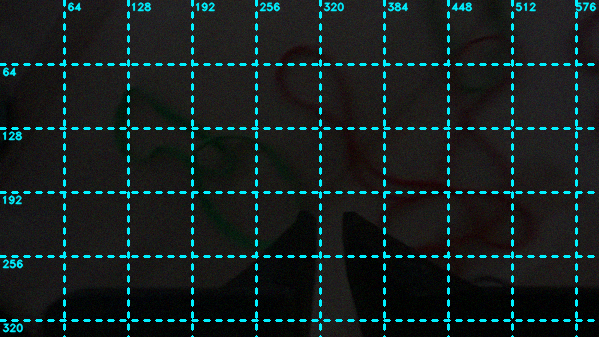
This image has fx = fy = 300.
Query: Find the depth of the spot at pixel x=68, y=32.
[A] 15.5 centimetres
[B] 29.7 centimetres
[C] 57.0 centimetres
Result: A
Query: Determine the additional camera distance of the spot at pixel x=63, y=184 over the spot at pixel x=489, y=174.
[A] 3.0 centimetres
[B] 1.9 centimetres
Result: A
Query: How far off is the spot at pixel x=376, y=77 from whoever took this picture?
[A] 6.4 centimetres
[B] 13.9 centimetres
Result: B
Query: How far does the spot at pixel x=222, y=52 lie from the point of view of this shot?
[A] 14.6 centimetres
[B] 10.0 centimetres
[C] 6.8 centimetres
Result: A
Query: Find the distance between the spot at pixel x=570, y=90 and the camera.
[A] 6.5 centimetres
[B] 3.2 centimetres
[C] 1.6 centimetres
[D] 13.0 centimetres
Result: D
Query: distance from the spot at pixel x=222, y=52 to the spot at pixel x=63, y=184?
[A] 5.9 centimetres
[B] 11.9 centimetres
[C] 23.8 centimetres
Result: B
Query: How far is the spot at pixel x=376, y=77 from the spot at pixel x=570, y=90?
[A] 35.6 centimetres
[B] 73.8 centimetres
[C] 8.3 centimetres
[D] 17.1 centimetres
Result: C
